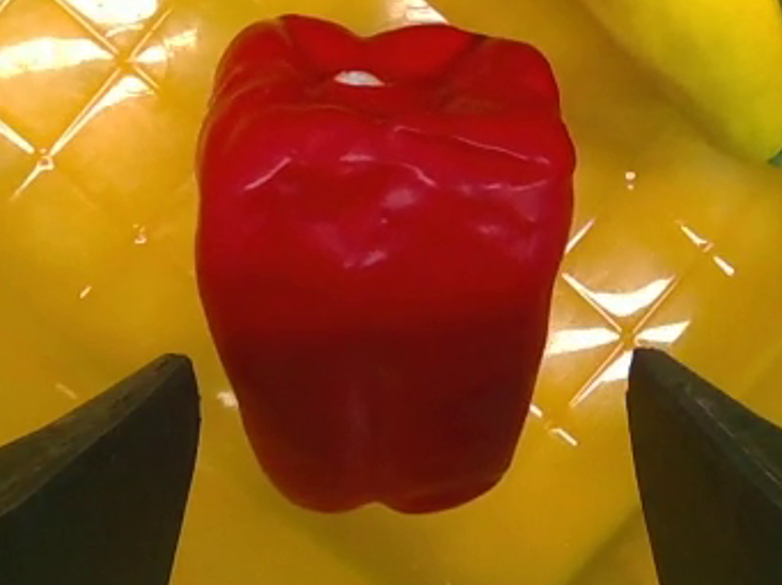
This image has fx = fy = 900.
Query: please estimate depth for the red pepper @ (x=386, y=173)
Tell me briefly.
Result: The red pepper @ (x=386, y=173) lies at roughly 137 millimeters from the camera.
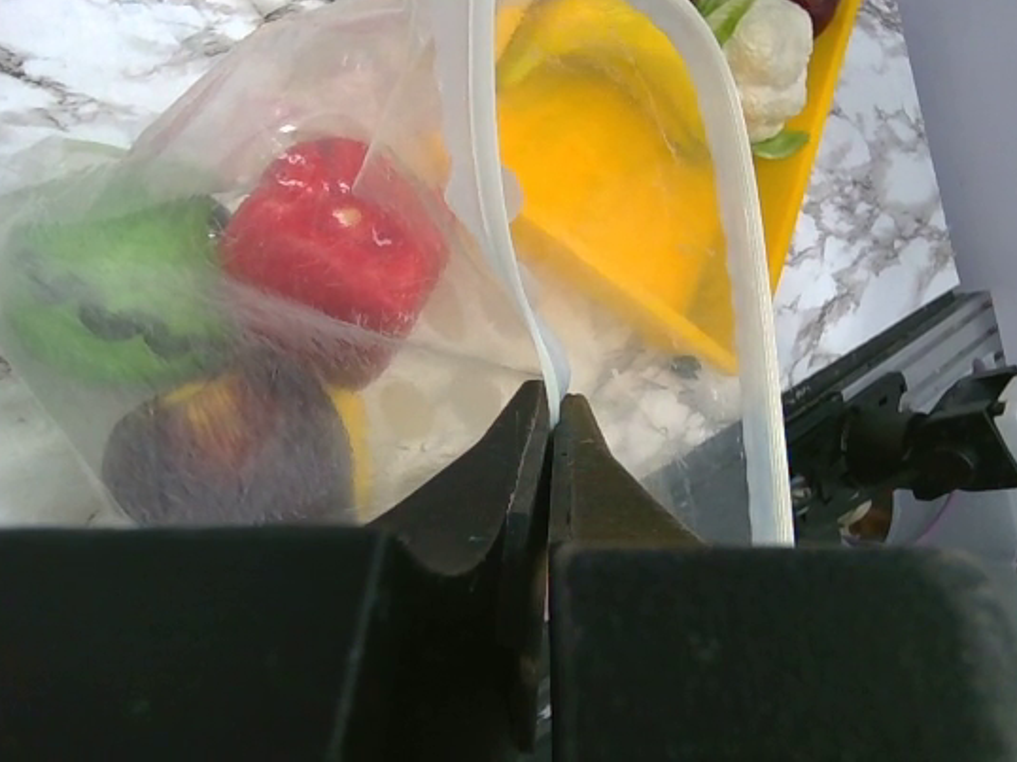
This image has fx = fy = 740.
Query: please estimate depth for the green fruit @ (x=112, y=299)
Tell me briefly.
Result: The green fruit @ (x=112, y=299) lies at roughly 281 millimeters from the camera.
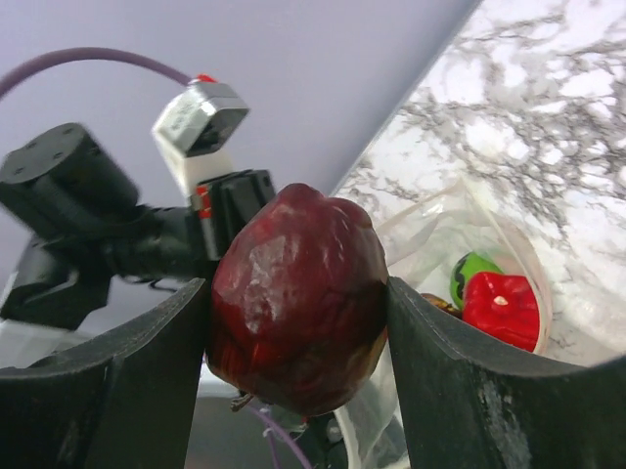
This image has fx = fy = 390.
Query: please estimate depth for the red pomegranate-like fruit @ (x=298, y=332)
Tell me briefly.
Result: The red pomegranate-like fruit @ (x=298, y=332) lies at roughly 119 millimeters from the camera.
